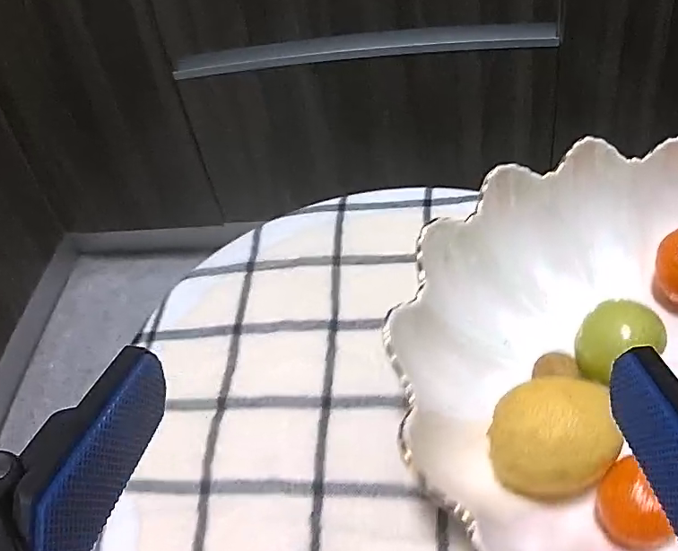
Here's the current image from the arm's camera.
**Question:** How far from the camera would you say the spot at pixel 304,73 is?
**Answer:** Close to 77.7 centimetres.

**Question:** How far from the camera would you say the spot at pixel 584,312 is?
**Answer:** Close to 30.8 centimetres.

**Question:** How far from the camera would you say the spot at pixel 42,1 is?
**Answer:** Close to 70.4 centimetres.

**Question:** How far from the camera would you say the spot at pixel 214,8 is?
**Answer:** Close to 71.4 centimetres.

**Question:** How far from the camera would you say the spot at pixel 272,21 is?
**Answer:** Close to 72.3 centimetres.

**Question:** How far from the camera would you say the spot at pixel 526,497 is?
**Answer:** Close to 23.5 centimetres.

